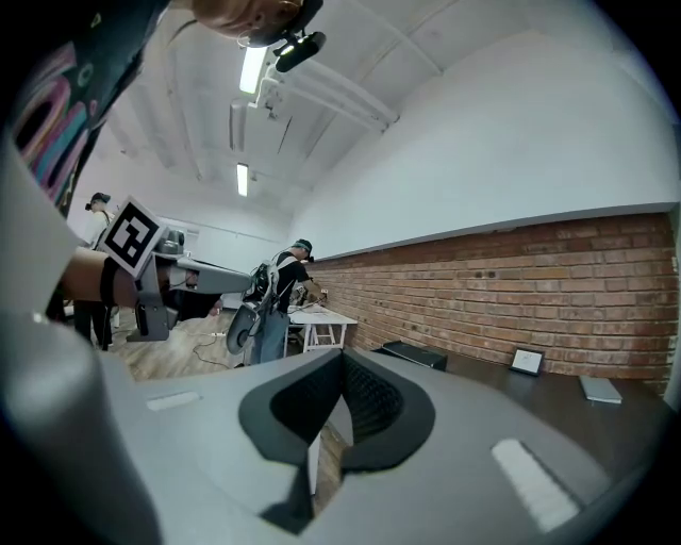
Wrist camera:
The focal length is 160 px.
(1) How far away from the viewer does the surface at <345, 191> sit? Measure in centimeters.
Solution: About 191.7 cm from the camera.
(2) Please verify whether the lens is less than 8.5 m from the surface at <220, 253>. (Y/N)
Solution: Y
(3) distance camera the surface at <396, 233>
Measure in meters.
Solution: Maybe 1.088 m.
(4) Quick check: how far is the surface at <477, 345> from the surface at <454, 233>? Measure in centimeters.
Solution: Close to 60.2 cm.
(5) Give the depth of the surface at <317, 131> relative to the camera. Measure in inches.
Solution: Depth: 74.3 in.
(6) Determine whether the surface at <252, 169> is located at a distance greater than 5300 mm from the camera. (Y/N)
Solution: N
